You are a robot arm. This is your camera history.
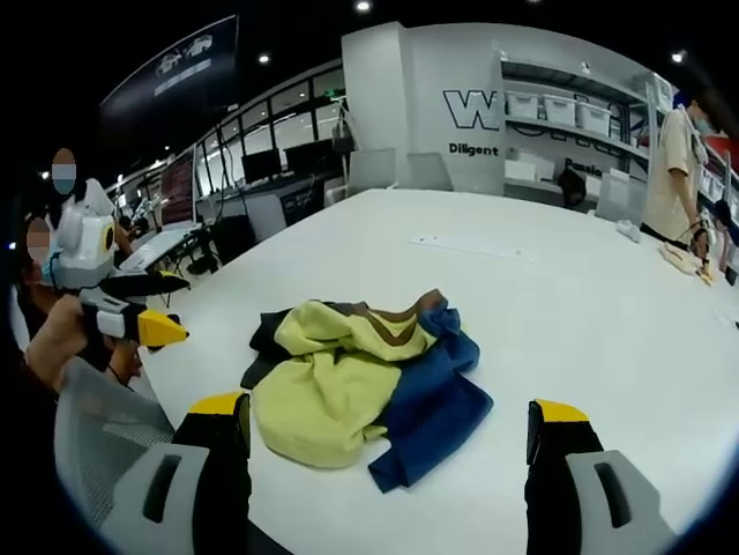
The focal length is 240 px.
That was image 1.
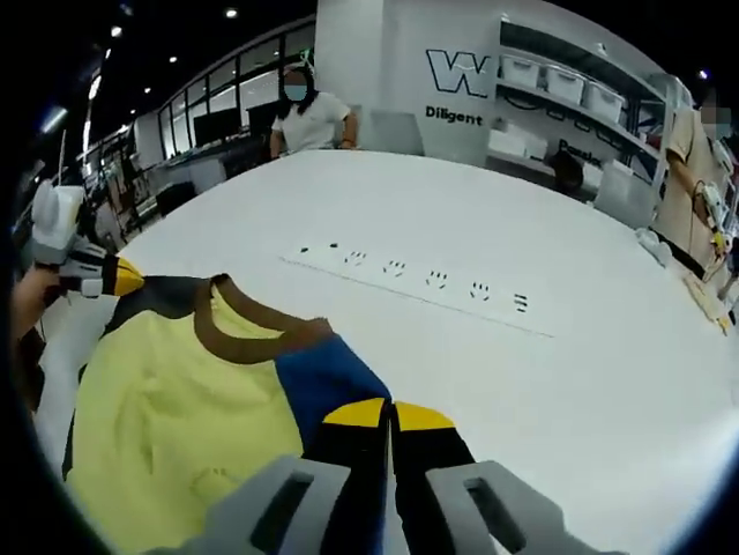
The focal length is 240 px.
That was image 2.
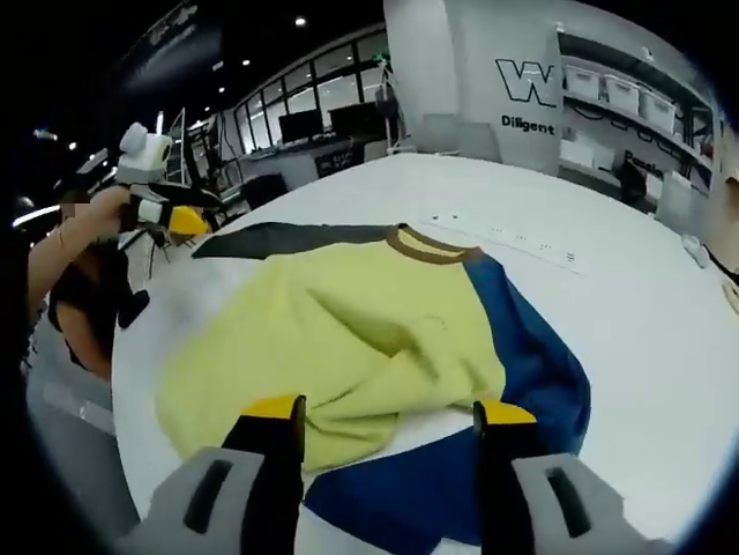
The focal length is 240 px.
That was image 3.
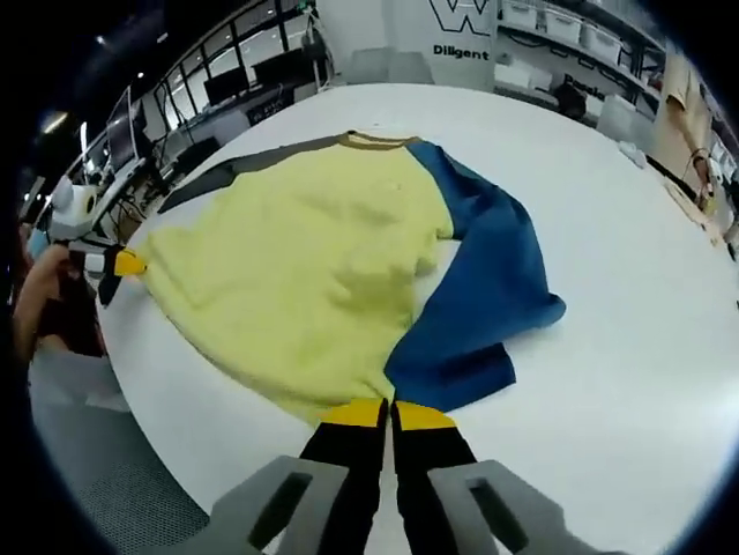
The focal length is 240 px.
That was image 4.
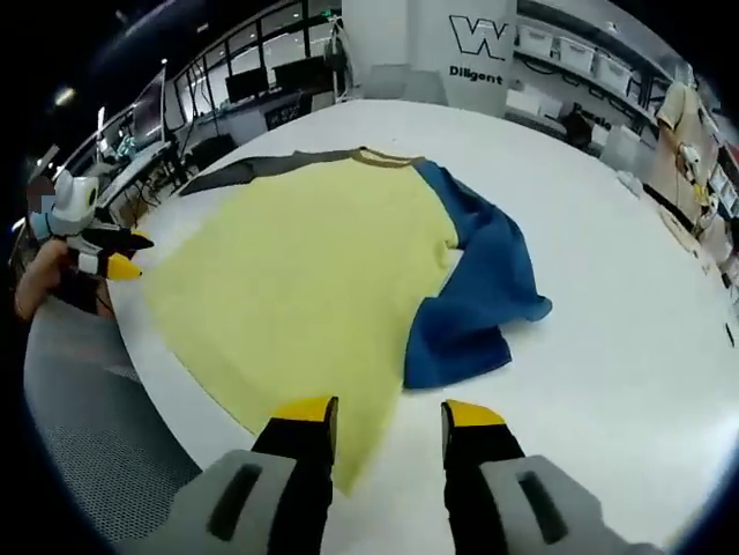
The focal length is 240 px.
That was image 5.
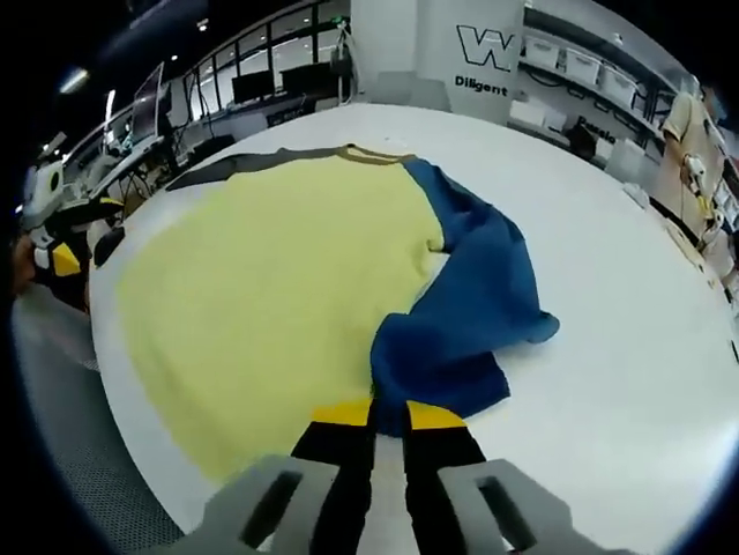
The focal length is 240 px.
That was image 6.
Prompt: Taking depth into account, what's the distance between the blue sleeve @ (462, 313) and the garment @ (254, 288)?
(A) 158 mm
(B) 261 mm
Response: (A)

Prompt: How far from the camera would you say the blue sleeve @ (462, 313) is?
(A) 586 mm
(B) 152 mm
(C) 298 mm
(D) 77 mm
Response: (B)

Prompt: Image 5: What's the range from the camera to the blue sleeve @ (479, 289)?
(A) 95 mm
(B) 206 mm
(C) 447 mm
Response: (B)

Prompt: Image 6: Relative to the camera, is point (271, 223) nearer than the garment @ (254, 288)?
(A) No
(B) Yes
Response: (A)

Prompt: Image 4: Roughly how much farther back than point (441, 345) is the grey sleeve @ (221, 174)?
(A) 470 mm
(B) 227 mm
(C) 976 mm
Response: (B)

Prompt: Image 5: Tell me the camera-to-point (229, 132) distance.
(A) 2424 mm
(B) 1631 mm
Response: (B)

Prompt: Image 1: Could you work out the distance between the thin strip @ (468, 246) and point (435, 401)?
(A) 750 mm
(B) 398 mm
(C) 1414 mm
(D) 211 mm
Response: (B)

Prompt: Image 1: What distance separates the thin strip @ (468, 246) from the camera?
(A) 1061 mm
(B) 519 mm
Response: (B)

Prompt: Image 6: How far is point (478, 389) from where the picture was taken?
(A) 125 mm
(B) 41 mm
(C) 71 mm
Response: (A)

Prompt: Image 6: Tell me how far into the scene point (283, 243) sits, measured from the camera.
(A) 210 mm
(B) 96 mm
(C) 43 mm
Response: (A)

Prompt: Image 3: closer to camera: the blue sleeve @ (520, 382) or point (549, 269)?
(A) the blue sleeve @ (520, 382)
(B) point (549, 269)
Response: (A)

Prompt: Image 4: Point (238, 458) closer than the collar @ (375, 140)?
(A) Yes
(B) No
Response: (A)

